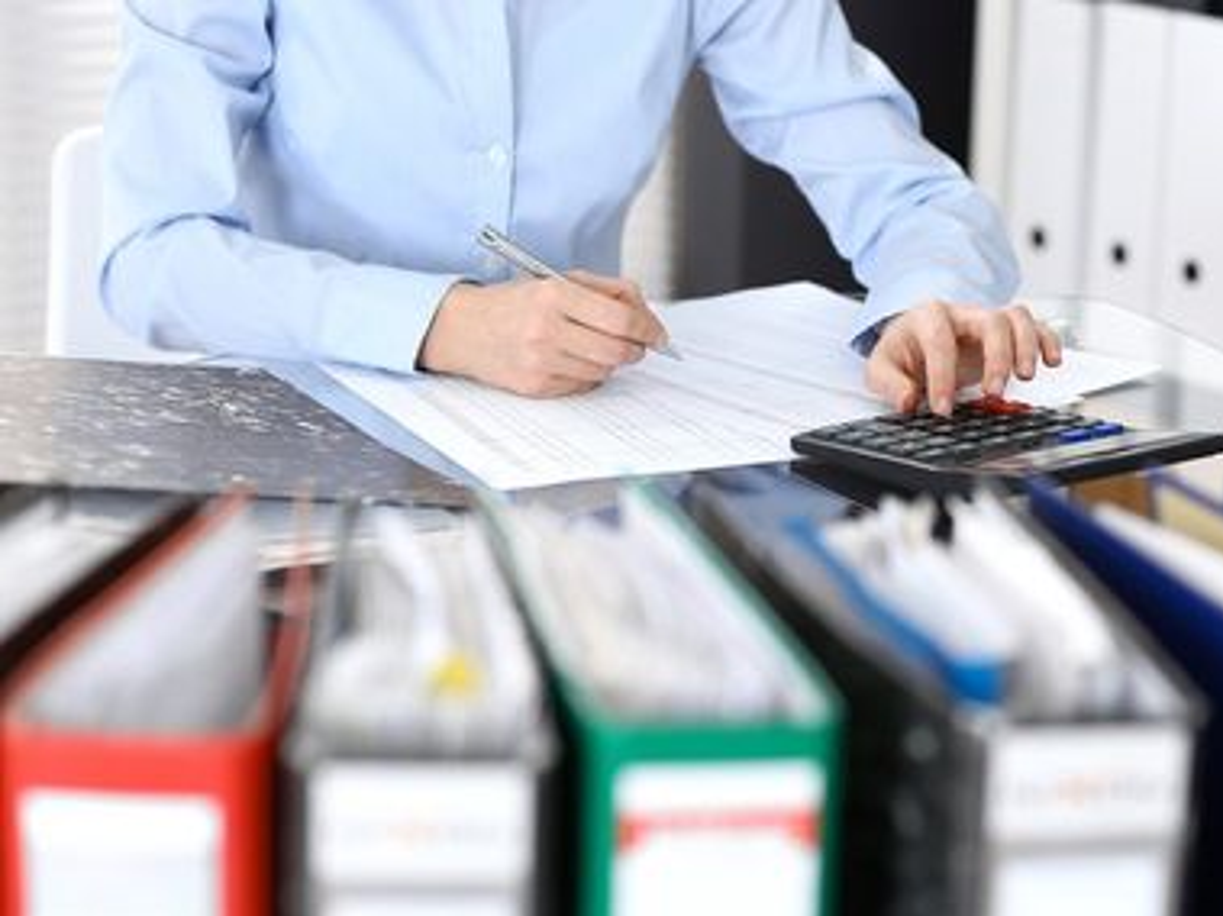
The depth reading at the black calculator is 5.0 ft.
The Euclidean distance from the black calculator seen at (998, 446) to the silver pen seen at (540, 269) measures 1.0 ft.
